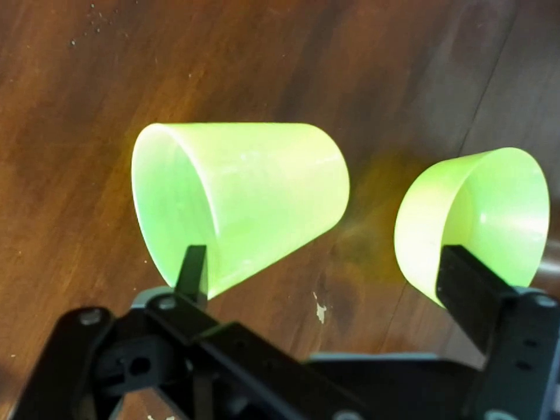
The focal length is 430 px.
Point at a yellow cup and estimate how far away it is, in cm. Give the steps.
Pixel: (474, 206)
Edges: (394, 242), (549, 210)
Size in pixels = sqrt((549 - 394)**2 + (242 - 210)**2) = 158 px
Physical size ~ 11.7 cm
Depth = focal length * physical size / size in pixels = 430 * 11.7 / 158 = 31.8 cm
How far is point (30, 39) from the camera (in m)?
0.18
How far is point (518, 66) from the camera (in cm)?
33.8
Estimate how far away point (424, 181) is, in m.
0.29
